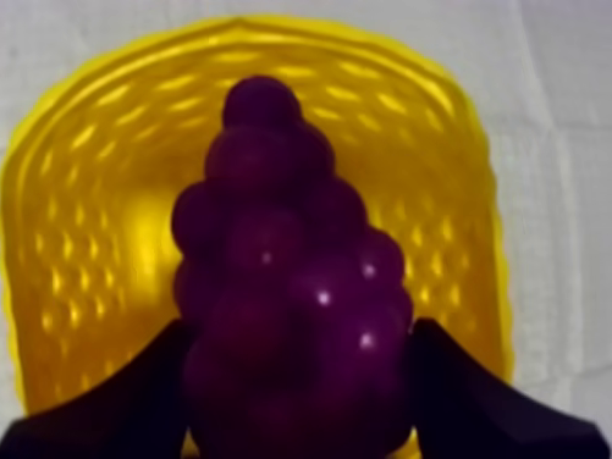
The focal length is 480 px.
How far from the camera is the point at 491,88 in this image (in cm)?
27.2

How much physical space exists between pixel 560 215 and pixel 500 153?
0.182 ft

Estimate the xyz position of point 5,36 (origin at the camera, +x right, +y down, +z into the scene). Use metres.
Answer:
(-0.201, -0.128, 0.250)

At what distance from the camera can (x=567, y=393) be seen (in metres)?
0.255

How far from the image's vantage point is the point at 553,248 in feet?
0.864

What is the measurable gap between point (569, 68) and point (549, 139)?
0.061 meters

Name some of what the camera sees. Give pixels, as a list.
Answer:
- yellow basket [80,244]

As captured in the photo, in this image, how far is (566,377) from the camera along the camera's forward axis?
0.256m

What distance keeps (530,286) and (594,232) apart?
62 mm

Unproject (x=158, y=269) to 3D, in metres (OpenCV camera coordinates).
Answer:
(-0.072, 0.019, 0.223)

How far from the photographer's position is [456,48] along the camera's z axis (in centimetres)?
27.3

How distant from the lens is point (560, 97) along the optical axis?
275 mm

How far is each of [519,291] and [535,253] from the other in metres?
0.025

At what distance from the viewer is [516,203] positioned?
0.869 feet

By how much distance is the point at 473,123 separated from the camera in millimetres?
269
